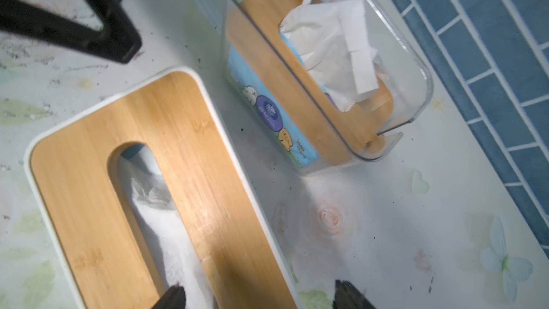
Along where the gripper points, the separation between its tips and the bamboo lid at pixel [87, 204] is 1.8 in.
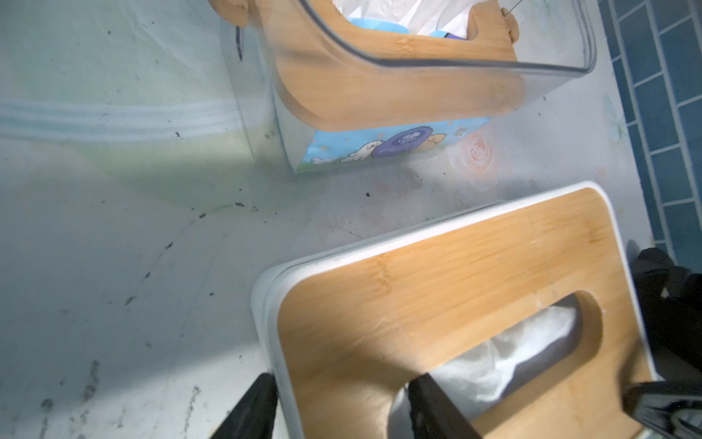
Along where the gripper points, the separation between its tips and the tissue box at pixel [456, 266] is 1.0 in.
